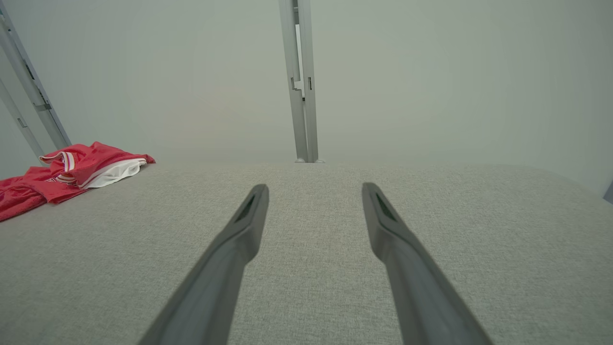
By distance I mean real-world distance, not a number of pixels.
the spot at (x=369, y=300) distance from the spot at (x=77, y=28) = 113 cm
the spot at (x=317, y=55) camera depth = 66 cm
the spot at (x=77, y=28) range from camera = 74 cm
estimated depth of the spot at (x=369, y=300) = 21 cm
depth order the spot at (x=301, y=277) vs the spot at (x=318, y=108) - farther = the spot at (x=318, y=108)
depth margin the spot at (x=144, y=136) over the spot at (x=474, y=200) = 55 cm
